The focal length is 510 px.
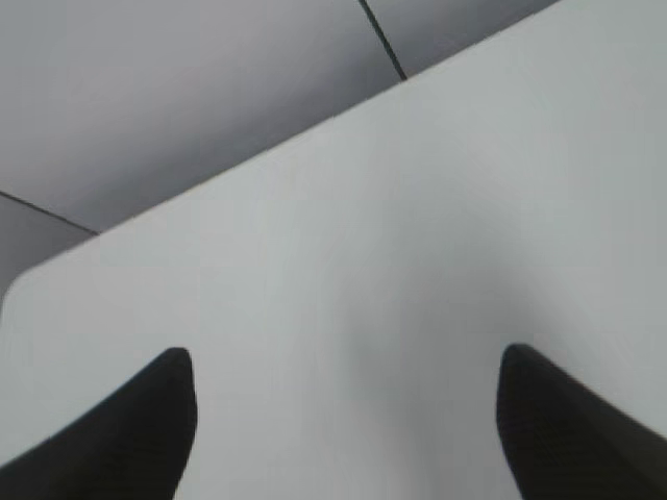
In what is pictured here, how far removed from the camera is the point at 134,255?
403 millimetres

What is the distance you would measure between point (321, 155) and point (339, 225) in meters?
0.059

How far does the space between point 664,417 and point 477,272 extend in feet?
0.334

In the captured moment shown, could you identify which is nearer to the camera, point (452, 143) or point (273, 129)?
point (452, 143)

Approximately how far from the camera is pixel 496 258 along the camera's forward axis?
0.898 ft

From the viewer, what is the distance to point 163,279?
1.244 ft

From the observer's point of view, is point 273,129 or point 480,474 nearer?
point 480,474

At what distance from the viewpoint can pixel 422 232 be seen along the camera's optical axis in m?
0.300

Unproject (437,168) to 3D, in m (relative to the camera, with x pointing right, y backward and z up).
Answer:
(0.063, -0.312, 0.040)

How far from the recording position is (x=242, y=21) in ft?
1.183

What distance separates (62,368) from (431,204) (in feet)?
0.988

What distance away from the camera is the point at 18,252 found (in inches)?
19.03

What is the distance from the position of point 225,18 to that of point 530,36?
20.2cm

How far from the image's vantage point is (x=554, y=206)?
27.1cm

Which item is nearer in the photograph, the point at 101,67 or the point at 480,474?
the point at 480,474

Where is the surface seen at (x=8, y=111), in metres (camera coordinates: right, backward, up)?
(-0.253, -0.404, 0.095)

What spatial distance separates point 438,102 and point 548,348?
6.58 inches

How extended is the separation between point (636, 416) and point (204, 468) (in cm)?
22.9

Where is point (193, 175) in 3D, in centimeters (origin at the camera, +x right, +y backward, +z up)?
(-13.4, -49.1, 5.5)

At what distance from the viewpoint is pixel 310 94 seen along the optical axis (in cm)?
42.0

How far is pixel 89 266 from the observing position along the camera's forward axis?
423 mm
